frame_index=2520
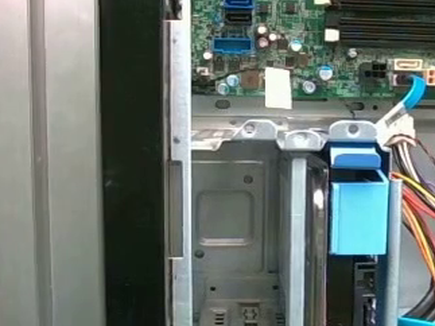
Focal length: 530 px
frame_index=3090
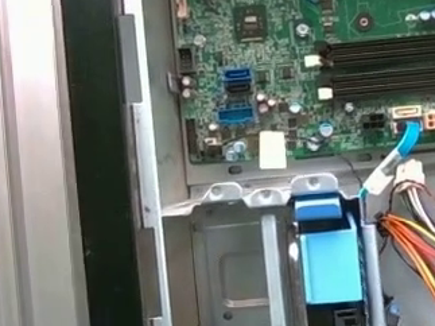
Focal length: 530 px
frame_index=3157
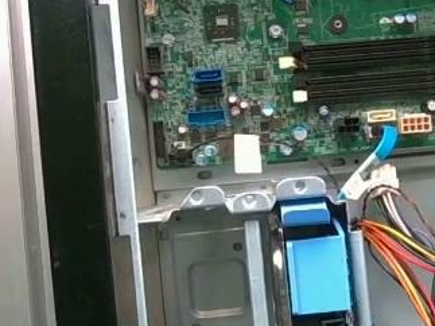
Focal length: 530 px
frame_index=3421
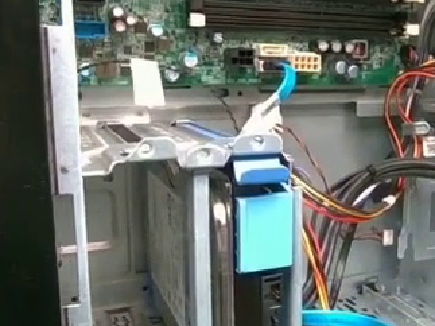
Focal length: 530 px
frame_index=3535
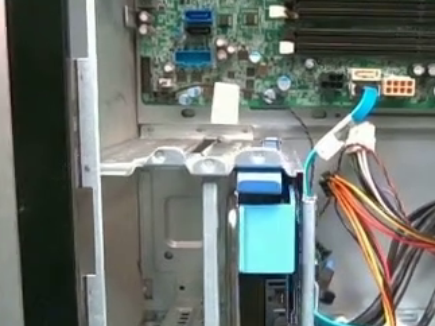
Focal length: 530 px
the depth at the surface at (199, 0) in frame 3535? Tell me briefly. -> Somewhere near 33.0 cm.
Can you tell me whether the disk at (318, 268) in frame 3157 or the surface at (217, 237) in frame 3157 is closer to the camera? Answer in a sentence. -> The disk at (318, 268) in frame 3157 is nearer the lens.
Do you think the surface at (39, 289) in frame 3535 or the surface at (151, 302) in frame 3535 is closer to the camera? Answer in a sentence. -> The surface at (39, 289) in frame 3535 is nearer the lens.
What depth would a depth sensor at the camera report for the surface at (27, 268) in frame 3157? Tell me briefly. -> Somewhere near 35.6 cm.
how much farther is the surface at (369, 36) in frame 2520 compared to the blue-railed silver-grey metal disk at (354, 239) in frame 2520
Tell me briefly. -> Roughly 12.4 cm farther from the camera.
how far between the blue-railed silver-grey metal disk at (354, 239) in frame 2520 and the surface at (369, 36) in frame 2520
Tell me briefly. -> Close to 16.7 cm.
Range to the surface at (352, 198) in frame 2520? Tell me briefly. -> Approximately 18.6 cm.
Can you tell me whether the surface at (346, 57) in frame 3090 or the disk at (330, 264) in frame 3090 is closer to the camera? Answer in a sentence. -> The closer one is the disk at (330, 264) in frame 3090.
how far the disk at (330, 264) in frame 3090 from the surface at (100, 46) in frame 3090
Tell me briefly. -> Somewhere around 11.4 cm.
